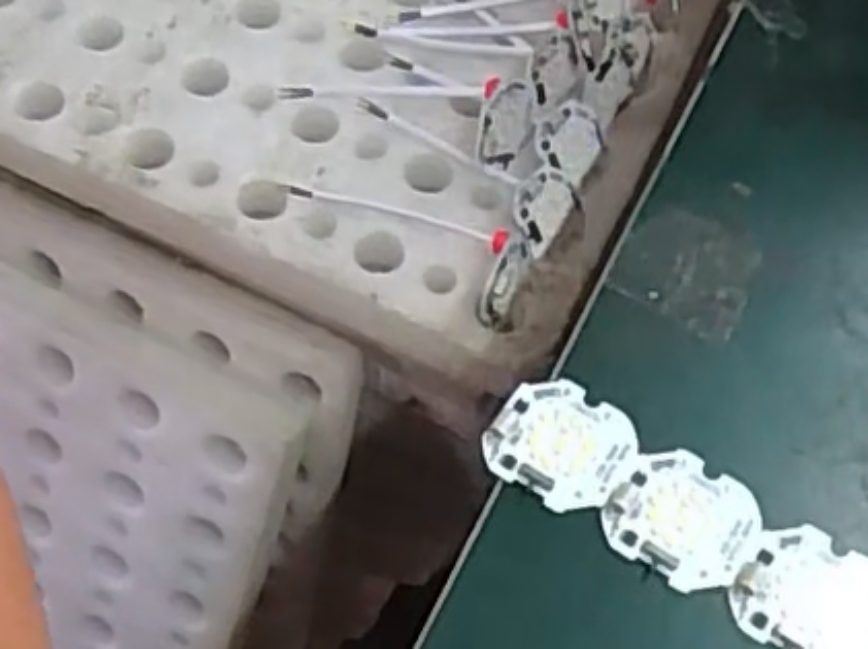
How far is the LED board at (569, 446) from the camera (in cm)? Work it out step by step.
Opposite edges: (499, 410), (619, 481)
Real size ~ 4.9 cm
Apparent size = sqrt((619 - 499)**2 + (481 - 410)**2) = 139 px
Focal length ~ 1180 px
Distance from the camera = focal length * real size / apparent size = 1180 * 4.9 / 139 = 41.6 cm
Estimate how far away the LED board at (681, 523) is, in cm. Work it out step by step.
Opposite edges: (619, 482), (746, 562)
Real size ~ 5.1 cm
Apparent size = sqrt((746 - 619)**2 + (562 - 482)**2) = 150 px
Distance from the camera = focal length * real size / apparent size = 1180 * 5.1 / 150 = 40.1 cm
